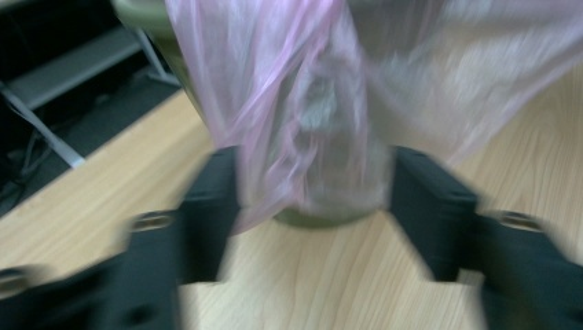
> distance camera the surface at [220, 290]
9.5 in
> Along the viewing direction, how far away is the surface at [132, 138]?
16.7 in
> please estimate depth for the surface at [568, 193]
9.8 in
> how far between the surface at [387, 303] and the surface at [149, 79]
87.6 in
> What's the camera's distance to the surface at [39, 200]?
14.3 in
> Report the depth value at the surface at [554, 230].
9.0 in
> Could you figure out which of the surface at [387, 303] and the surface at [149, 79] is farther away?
the surface at [149, 79]
